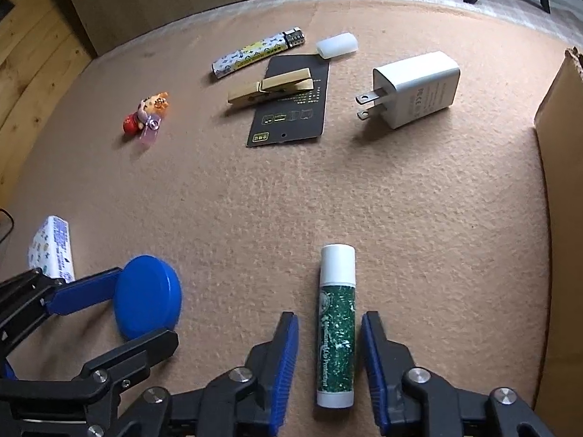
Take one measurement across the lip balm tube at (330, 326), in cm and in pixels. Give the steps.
True size ~ 1.6 cm
Edge pixels: (317, 326), (355, 326)
Size in the image = 355 - 317 = 38 px
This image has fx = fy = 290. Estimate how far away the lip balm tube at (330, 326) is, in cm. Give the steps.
Distance = focal length * true size / size in the image = 290 * 1.6 / 38 = 12.2 cm
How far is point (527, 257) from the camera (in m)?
0.124
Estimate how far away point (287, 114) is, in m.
0.174
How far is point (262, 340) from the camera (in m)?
0.133
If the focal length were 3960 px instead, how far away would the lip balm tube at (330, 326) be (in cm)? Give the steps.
Distance = focal length * true size / size in the image = 3960 * 1.6 / 38 = 166.7 cm
